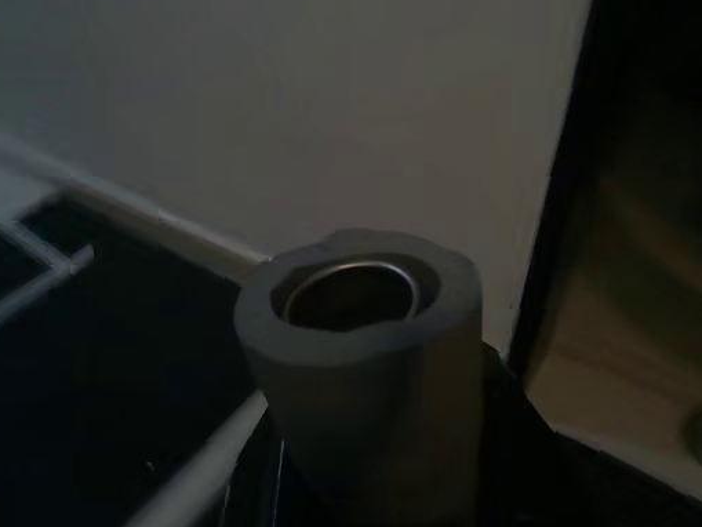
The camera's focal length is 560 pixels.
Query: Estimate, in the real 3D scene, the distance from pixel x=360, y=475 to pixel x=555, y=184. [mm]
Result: 559
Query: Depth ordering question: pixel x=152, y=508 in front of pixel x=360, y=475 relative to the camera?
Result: no
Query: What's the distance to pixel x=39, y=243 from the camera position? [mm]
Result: 1130
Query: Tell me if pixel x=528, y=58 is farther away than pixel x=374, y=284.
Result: yes
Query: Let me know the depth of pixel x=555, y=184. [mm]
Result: 574
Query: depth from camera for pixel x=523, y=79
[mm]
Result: 532
